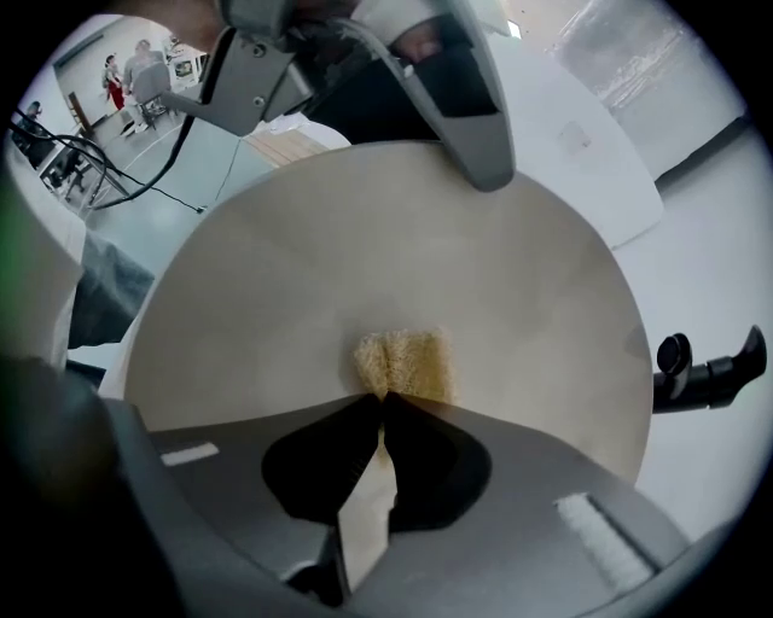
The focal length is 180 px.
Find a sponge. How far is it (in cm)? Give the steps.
Pixel: (405, 363)
Endpoints: (356, 366), (451, 366)
Span in the image = 451 - 356 = 95 px
Physical span ≈ 5.6 cm
Depth = focal length * physical span / span in the image = 180 * 5.6 / 95 = 10.6 cm
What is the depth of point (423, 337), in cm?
10.5
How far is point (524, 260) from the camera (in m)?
0.10
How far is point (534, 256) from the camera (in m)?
0.10
